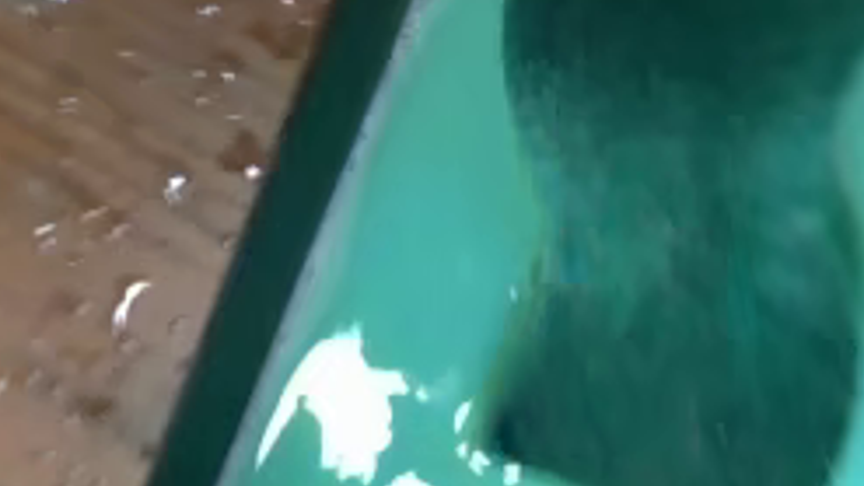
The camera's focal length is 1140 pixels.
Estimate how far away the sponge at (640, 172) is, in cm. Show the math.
Actual size ≈ 6.4 cm
Opposite edges: (525, 151), (852, 211)
Apparent size = √((852 − 525)² + (211 − 151)²) = 332 px
Depth = focal length × actual size ÷ apparent size = 1140 × 6.4 ÷ 332 = 22.0 cm
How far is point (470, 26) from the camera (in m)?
0.216
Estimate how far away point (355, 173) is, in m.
0.226
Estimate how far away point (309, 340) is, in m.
0.237
